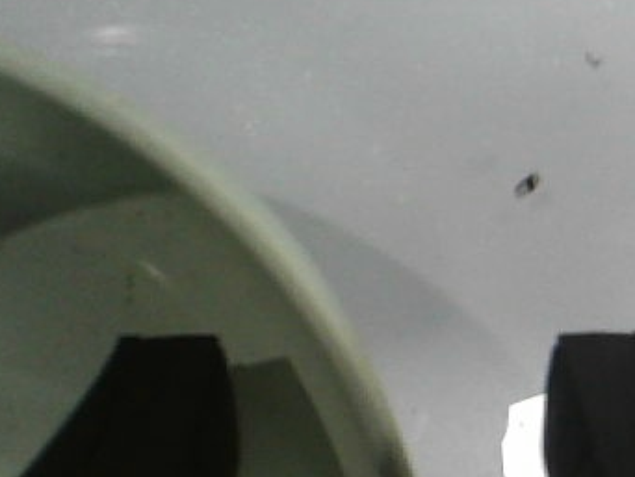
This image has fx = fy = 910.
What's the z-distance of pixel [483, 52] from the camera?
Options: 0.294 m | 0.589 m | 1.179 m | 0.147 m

0.147 m

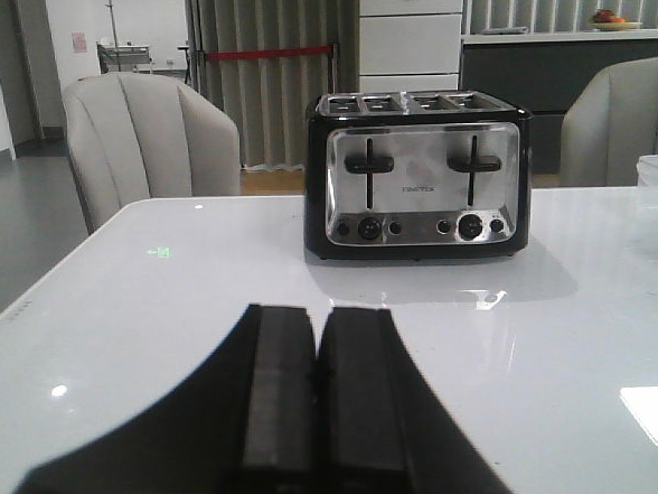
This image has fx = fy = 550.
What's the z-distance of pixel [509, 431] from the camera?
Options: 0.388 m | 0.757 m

0.388 m

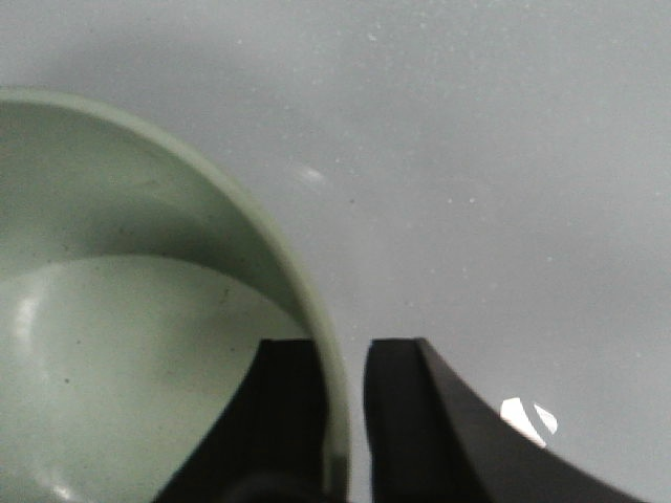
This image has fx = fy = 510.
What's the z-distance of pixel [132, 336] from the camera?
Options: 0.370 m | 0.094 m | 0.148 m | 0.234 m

0.148 m

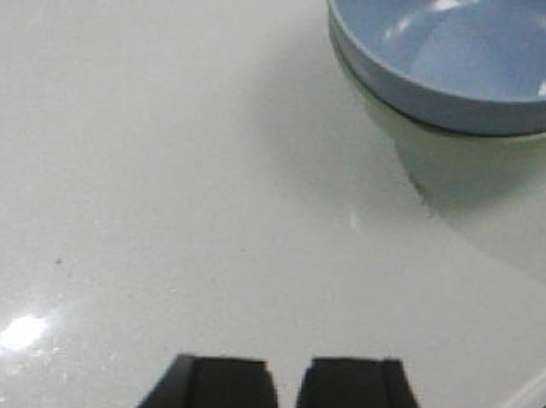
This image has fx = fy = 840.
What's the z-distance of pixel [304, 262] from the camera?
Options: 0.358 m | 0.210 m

0.358 m

